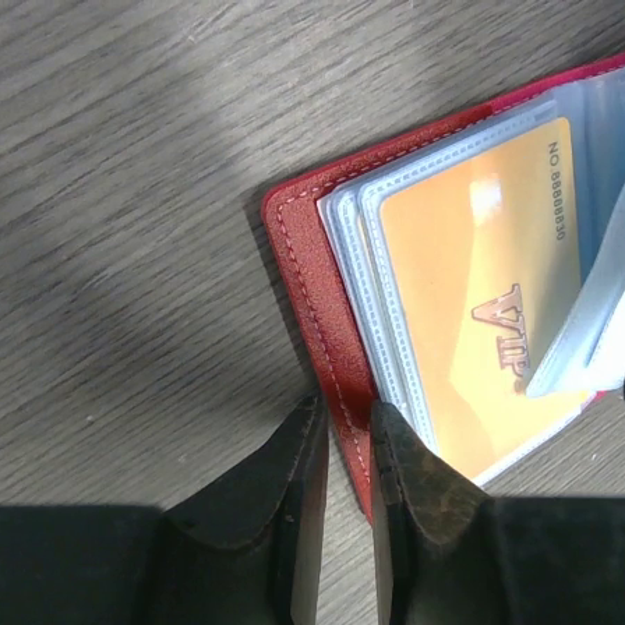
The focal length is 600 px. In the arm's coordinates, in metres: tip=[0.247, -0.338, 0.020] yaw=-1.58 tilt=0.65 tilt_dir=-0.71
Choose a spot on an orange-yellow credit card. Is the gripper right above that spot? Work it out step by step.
Orange-yellow credit card: at (470, 300)
Going straight down, the gripper lands at: (338, 406)
Error right in the picture ≈ 0.033 m
Error up in the picture ≈ 0.025 m
Picture right, in the arm's axes = (cos(yaw), sin(yaw)) = (cos(-1.58), sin(-1.58)) = (-0.009, -1.000)
Picture up, in the arm's axes = (-sin(yaw), cos(yaw)) = (1.000, -0.009)
Move = error right × picture right + error up × picture up = 0.033 × (-0.009, -1.000) + 0.025 × (1.000, -0.009) = (0.025, -0.033) m
Goal = tip + move = (0.247, -0.338) + (0.025, -0.033) = (0.272, -0.371) m
Distance to move = √(0.025² + (-0.033)²) = 0.041 m
Lined up (within 0.02 m)? 0.041 ≥ 0.02, so no
